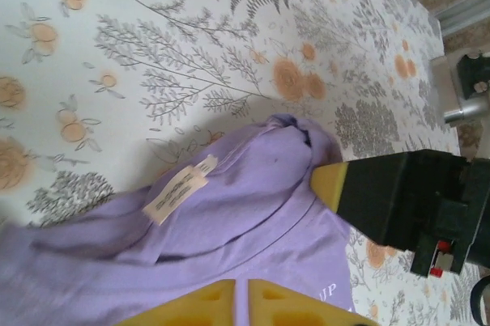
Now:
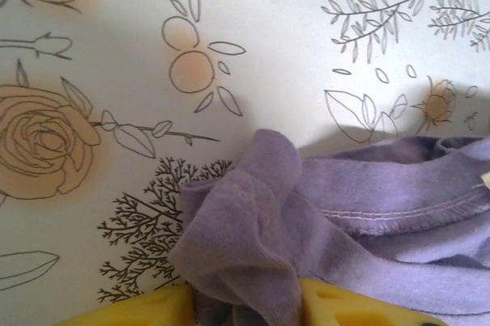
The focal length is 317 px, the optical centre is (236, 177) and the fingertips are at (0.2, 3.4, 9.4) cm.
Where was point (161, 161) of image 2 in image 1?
[59, 172]
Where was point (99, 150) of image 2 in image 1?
[27, 167]
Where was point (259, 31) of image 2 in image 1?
[108, 113]
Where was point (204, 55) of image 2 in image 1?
[79, 125]
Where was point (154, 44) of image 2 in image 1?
[52, 121]
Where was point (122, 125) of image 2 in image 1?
[39, 156]
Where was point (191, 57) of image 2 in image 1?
[72, 126]
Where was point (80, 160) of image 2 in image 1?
[17, 172]
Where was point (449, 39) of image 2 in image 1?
[217, 112]
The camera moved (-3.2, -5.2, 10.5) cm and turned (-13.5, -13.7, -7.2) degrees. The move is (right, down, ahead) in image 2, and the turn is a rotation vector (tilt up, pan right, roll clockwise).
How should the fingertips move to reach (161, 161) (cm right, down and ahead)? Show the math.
Match in image 1: (59, 172)
Lens distortion: small
Corrected for the turn = (59, 172) rotated by (13.5, 13.7, 7.2) degrees = (150, 83)
Parallax in y = 83 - 161 = -78 px
Pixels from centre = 83 - 177 = -94 px
Depth = (focal length * move down - pixels from centre * move ahead) / parallax = (317 * (-5.2) - (-94) * 10.5) / (-78) = (-1648.4 - (-987)) / (-78) = -661.4 / (-78) = 8.5 cm
Right of the camera = (x - centre x) * depth / focal length = (161 - 236) * 8.5 / 317 = -2.0 cm
Down from the camera = (y - centre y) * depth / focal length = (161 - 177) * 8.5 / 317 = -0.4 cm
Offset = (right, down, depth) - fingertips = (-2.0, -0.4, 8.5) - (0.2, 3.4, 9.4) = (-2.2, -3.8, -0.9) cm
If I closed now, would that point be between the fingertips? no
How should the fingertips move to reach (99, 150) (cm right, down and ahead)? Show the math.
Match in image 1: (27, 167)
Lens distortion: small
Corrected for the turn = (27, 167) rotated by (13.5, 13.7, 7.2) degrees = (123, 76)
Parallax in y = 76 - 150 = -74 px
Pixels from centre = 76 - 177 = -101 px
Depth = (focal length * move down - pixels from centre * move ahead) / parallax = (317 * (-5.2) - (-101) * 10.5) / (-74) = (-1648.4 - (-1060.5)) / (-74) = -587.9 / (-74) = 7.9 cm
Right of the camera = (x - centre x) * depth / focal length = (99 - 236) * 7.9 / 317 = -3.4 cm
Down from the camera = (y - centre y) * depth / focal length = (150 - 177) * 7.9 / 317 = -0.7 cm
Offset = (right, down, depth) - fingertips = (-3.4, -0.7, 7.9) - (0.2, 3.4, 9.4) = (-3.6, -4.1, -1.5) cm
If I closed now, would that point be between the fingertips? no
